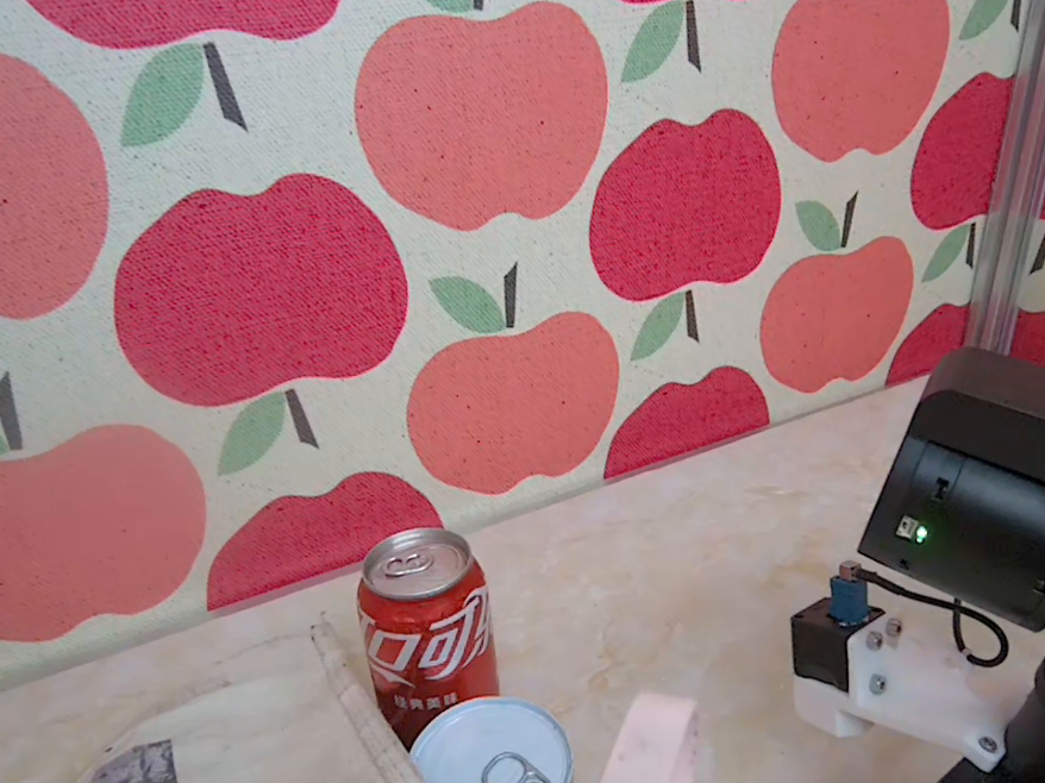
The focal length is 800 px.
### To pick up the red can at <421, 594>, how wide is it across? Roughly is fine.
Around 6 cm

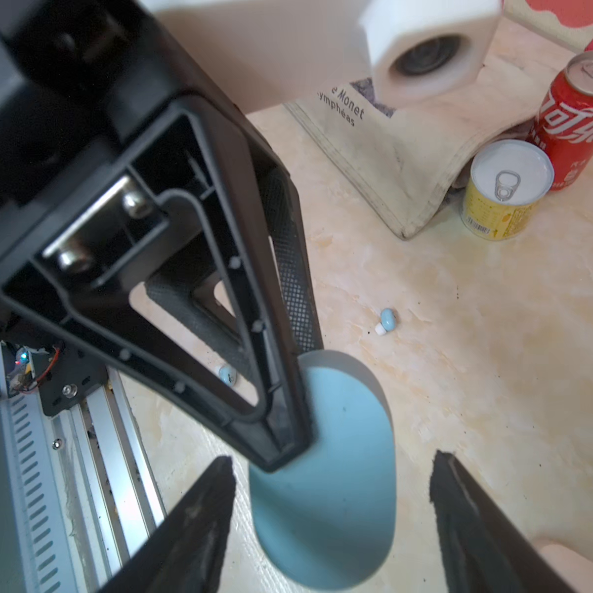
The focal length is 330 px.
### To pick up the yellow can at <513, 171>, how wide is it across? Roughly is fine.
Around 7 cm

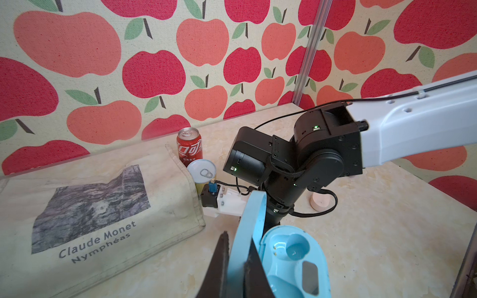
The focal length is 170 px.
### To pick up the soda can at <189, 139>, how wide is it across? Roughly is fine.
Around 6 cm

